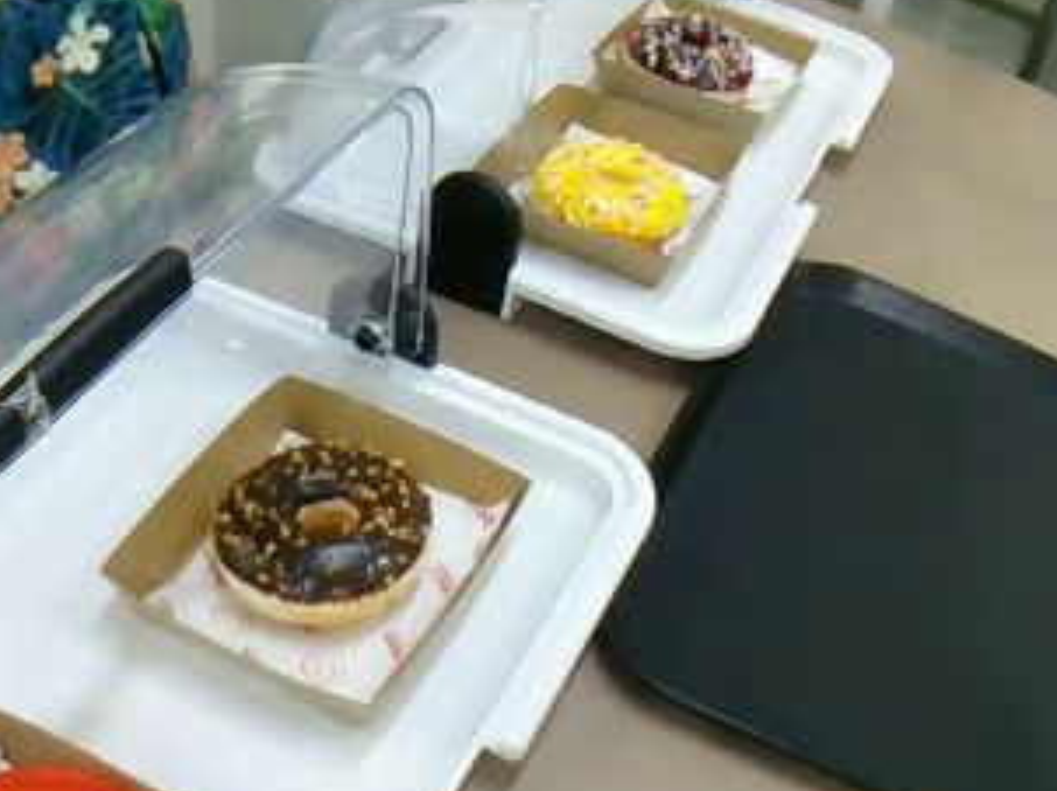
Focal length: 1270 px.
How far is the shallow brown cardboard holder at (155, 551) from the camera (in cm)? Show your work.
Real size ≈ 13.4 cm
Edge pixels: (186, 472), (461, 610)
Size in the image = √((461 - 186)² + (610 - 472)²) = 308 px
Distance from the camera = focal length × real size / size in the image = 1270 × 13.4 / 308 = 55.3 cm
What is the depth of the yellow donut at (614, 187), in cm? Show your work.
Real size ≈ 8.9 cm
Edge pixels: (541, 168), (687, 205)
Size in the image = √((687 - 541)² + (205 - 168)²) = 151 px
Distance from the camera = focal length × real size / size in the image = 1270 × 8.9 / 151 = 74.9 cm
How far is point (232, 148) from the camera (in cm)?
44.3
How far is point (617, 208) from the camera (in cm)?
70.3
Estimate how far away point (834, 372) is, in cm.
68.0
